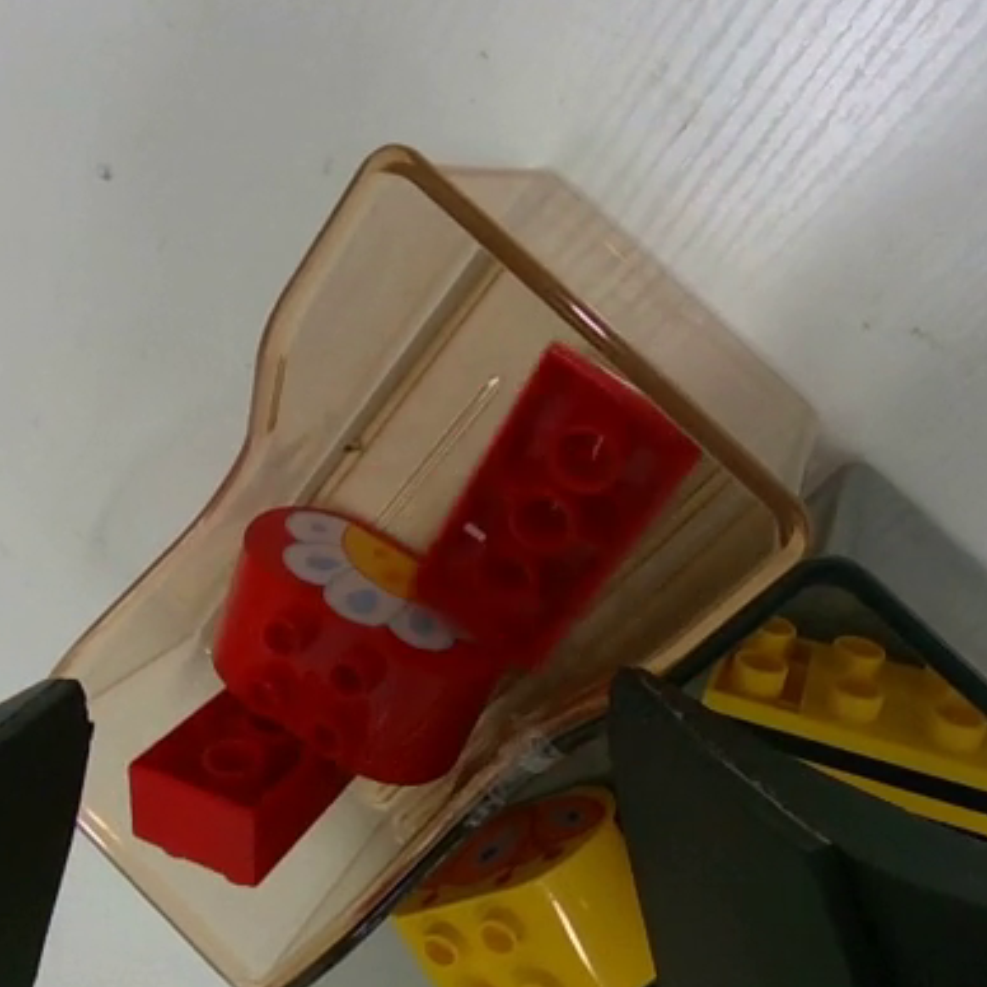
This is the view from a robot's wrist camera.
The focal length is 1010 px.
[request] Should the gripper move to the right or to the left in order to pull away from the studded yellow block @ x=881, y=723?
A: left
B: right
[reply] A
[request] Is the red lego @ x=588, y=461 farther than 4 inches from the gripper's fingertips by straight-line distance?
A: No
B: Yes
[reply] A
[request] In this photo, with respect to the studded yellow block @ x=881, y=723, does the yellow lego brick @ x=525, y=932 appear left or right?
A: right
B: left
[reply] B
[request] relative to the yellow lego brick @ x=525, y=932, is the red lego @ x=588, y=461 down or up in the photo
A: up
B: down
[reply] A
